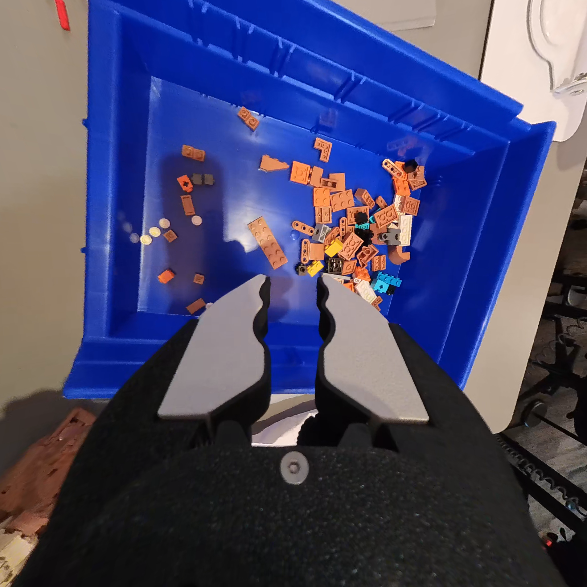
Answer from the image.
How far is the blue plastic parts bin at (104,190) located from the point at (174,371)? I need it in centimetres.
14.3 cm.
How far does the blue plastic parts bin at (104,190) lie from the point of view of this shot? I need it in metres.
0.154 m.
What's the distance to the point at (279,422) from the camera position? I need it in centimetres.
28.0 cm.
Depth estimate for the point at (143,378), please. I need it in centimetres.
7.1 cm.
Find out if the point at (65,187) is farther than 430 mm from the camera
Nope.
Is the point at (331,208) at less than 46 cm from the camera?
Yep.
